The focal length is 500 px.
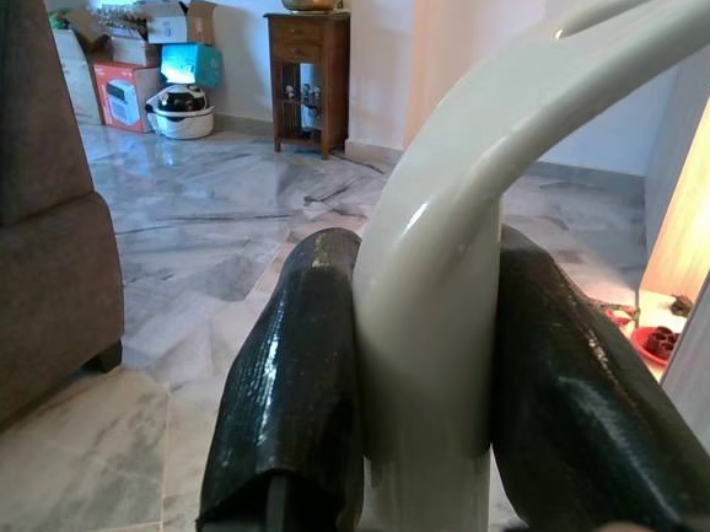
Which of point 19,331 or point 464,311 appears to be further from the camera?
point 19,331

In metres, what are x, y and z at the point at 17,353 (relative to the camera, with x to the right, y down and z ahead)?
(-0.623, 0.161, 0.917)

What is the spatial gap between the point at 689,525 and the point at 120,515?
1.031m

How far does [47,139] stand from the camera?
883 millimetres

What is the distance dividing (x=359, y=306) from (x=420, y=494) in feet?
0.106

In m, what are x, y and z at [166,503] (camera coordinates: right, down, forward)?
(-0.343, 0.432, 0.910)

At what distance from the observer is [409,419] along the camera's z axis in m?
0.069

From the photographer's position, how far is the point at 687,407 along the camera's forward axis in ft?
2.688

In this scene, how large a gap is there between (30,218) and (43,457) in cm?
48.0

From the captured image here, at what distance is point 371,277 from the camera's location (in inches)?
2.59

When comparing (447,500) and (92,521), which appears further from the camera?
(92,521)

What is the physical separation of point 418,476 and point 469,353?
0.075ft

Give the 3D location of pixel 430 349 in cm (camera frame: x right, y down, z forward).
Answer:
(1.0, 1.1, 6.4)

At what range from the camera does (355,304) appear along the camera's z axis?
0.070m

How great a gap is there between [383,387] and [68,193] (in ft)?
3.406

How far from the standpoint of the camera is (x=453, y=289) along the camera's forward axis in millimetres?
60

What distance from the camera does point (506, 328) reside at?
0.066m

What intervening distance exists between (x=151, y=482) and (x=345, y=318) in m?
1.040

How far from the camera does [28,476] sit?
95.5 cm

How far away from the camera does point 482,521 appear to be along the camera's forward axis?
87 millimetres
